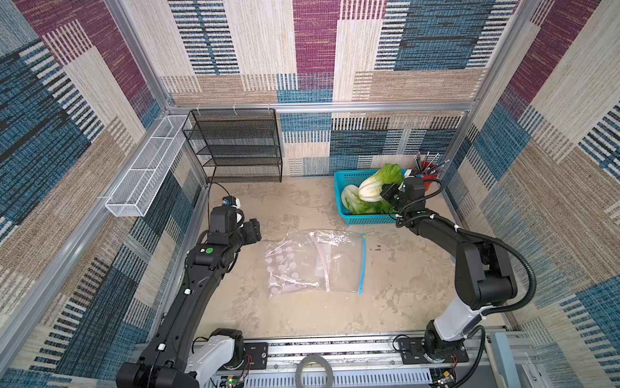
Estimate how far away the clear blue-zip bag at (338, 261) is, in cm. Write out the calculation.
Actual span ≈ 24.5 cm
Endpoints: (337, 292), (339, 230)
Span in the image = √((339 - 337)² + (292 - 230)²) = 62 px
Focal length ≈ 250 px
Depth = focal length · actual span / span in the image = 250 · 24.5 / 62 = 98.8 cm
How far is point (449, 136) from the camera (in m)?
1.099
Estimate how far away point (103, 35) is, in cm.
67.7
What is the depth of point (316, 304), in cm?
84.0
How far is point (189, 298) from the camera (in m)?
0.460
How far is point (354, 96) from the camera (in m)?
0.951
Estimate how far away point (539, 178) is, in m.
0.710
